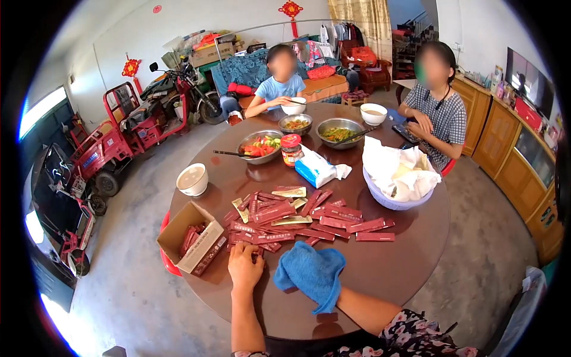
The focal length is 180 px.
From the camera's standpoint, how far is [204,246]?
1.403ft

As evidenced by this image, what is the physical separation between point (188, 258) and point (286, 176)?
496 millimetres

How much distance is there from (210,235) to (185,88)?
8.335 ft

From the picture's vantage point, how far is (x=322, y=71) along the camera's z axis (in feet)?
7.39

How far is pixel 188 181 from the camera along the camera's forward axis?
632 mm

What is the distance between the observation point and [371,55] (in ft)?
8.68

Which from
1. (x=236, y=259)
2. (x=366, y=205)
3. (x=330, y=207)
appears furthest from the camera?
(x=366, y=205)

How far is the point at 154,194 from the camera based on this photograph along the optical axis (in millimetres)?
1908

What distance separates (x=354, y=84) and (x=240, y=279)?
2.67m

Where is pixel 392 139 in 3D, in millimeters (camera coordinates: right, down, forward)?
(450, -188, 716)

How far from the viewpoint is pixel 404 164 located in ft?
1.46

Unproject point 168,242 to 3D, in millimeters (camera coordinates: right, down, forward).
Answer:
(-378, 188, 433)

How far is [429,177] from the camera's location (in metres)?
0.41

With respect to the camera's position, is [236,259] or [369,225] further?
[369,225]

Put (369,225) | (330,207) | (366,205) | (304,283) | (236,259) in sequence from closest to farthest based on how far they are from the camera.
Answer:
(304,283)
(236,259)
(369,225)
(330,207)
(366,205)

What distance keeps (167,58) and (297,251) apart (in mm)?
3909

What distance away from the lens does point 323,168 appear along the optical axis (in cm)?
57.6

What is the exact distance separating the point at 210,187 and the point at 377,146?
656 millimetres

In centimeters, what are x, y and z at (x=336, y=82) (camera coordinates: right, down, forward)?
(59.5, -132.6, 215.0)

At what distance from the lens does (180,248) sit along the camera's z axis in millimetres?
467

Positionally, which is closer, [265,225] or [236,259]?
[236,259]

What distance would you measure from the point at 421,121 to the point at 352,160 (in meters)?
0.46

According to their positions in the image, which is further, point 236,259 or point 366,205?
point 366,205
